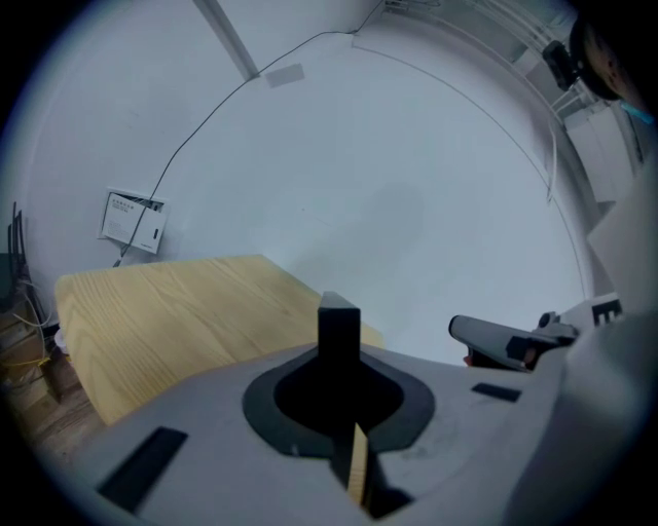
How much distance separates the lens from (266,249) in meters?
0.59

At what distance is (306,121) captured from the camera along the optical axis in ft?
1.76

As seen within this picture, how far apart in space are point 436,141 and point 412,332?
2.774 ft

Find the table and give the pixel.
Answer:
[175,309]

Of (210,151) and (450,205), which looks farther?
(210,151)

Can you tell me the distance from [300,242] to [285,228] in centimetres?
8.4

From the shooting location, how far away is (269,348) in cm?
22.6

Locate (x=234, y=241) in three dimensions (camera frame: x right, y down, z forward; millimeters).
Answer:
(-408, -90, 603)

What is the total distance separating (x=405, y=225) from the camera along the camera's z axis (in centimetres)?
54.6

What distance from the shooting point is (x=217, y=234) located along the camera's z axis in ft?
1.99

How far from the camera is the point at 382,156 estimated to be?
1.732 feet

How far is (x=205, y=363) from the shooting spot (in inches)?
5.38

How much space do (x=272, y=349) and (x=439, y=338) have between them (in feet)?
2.33

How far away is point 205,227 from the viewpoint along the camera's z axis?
61.0 cm

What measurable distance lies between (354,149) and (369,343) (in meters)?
0.71

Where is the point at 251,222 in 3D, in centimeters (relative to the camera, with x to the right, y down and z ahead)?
(-32.5, -16.8, 59.1)
